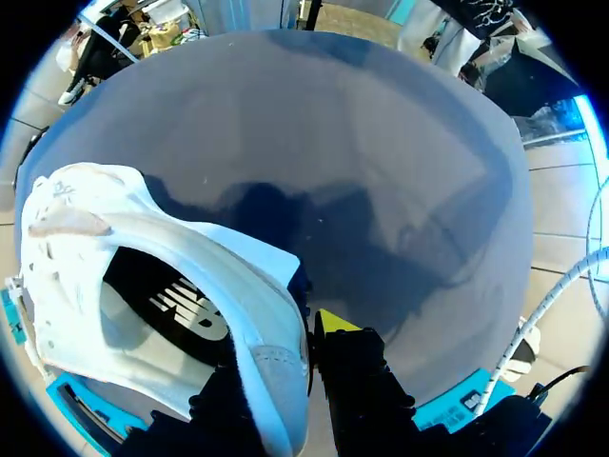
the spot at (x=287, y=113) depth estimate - 18.2 cm.
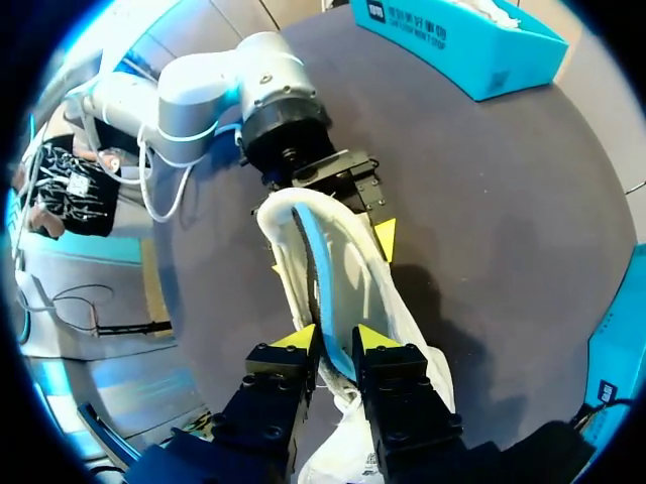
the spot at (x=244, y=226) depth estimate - 27.1 cm.
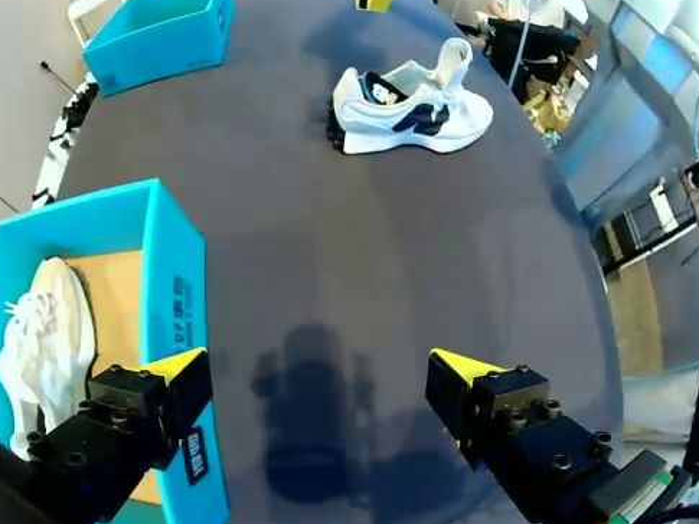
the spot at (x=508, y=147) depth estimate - 48.7 cm.
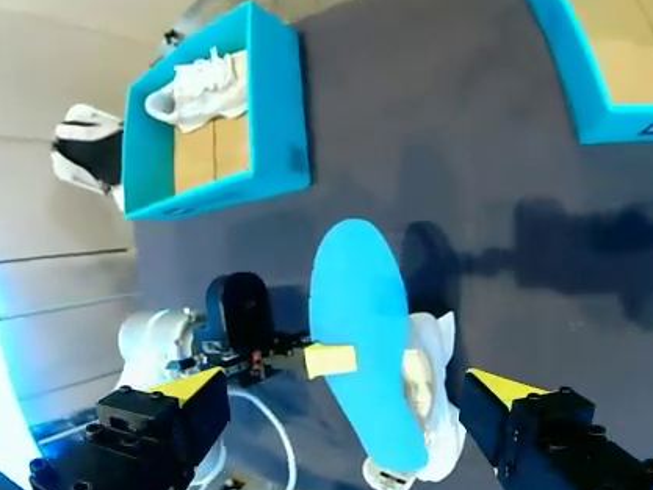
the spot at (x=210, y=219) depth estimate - 64.5 cm.
